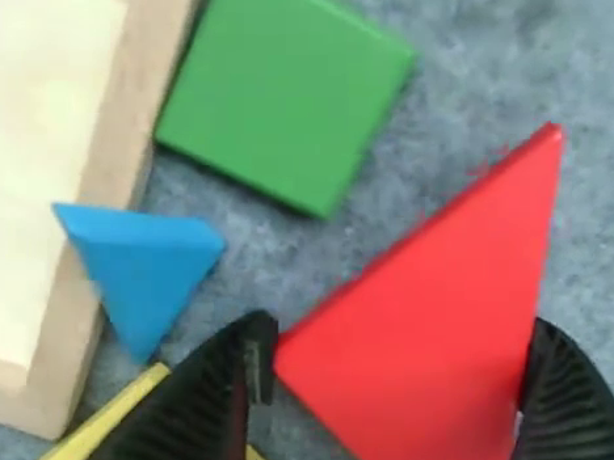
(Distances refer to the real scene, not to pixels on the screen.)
Prompt: Let me check the distance from pixel (34, 226) to pixel (155, 142).
Response: In the real scene, pixel (34, 226) and pixel (155, 142) are separated by 2.8 centimetres, point to point.

Prompt: Where along the depth axis is pixel (592, 257), counting from the camera?
Response: Pixel (592, 257) sits 11.8 centimetres from the camera.

Prompt: What's the spatial distance between pixel (319, 219) and pixel (463, 226)?
Response: The distance separating pixel (319, 219) and pixel (463, 226) is roughly 3.2 centimetres.

